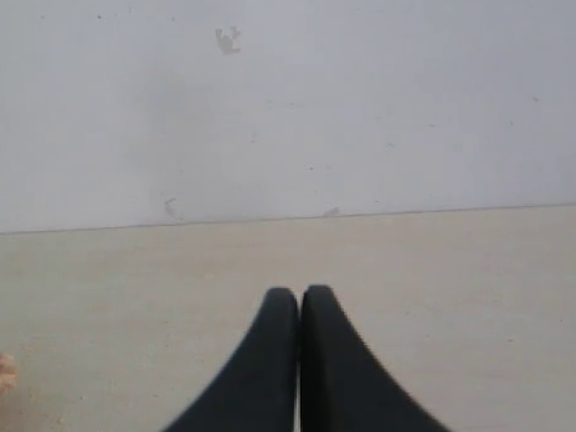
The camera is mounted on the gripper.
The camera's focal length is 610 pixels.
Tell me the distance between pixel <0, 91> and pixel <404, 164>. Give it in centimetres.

They're about 49.8 cm apart.

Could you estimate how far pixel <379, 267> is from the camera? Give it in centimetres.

It's roughly 63.4 cm from the lens.

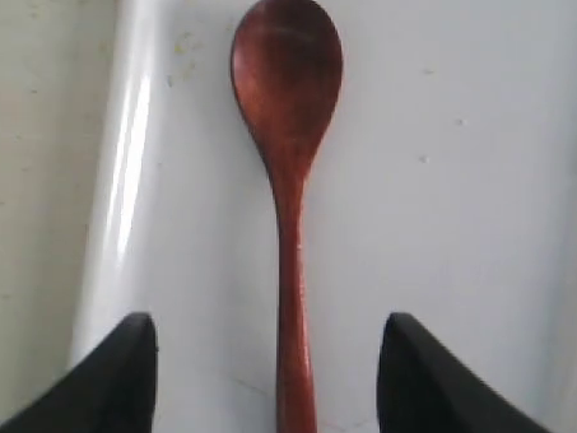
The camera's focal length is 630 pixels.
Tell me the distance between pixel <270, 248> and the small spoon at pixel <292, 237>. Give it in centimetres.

They're about 1.1 cm apart.

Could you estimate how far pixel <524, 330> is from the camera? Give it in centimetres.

It's roughly 23.7 cm from the lens.

